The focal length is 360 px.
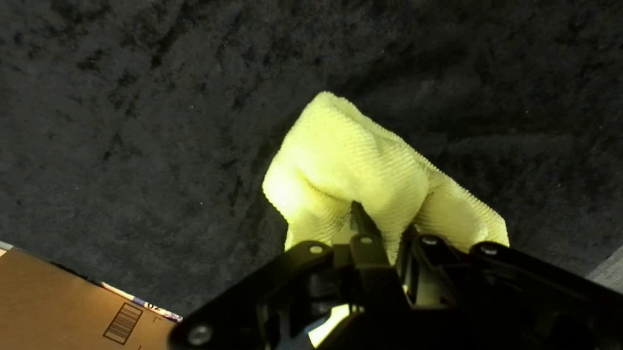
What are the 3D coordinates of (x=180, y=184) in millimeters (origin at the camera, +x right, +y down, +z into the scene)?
(-74, 4, 197)

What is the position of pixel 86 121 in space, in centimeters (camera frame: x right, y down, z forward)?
(-11.6, -2.8, 18.2)

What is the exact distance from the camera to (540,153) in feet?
0.604

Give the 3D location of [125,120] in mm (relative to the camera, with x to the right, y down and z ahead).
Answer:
(-96, -29, 182)

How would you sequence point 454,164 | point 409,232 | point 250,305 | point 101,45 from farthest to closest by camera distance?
point 454,164 → point 101,45 → point 409,232 → point 250,305

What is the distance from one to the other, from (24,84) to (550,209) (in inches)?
11.04

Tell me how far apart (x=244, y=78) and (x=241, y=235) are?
0.300ft

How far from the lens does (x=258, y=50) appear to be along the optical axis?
16.6 centimetres

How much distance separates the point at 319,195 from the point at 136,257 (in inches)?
5.26

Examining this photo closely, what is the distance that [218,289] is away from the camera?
23.0 centimetres

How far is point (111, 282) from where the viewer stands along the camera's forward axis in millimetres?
230

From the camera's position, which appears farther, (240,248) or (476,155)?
(240,248)

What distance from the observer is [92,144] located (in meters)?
0.188

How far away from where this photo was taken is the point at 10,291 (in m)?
0.584

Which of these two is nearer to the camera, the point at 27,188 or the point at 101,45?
the point at 101,45

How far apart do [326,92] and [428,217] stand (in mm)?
71

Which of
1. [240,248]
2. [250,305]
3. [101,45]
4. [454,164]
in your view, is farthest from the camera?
[240,248]

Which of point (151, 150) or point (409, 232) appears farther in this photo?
point (151, 150)

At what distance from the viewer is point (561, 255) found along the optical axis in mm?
211

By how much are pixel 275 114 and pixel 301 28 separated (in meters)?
0.042

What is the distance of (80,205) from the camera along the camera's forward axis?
0.205 m

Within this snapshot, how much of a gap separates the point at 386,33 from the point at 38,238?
0.230 m

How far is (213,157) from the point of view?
19.0cm
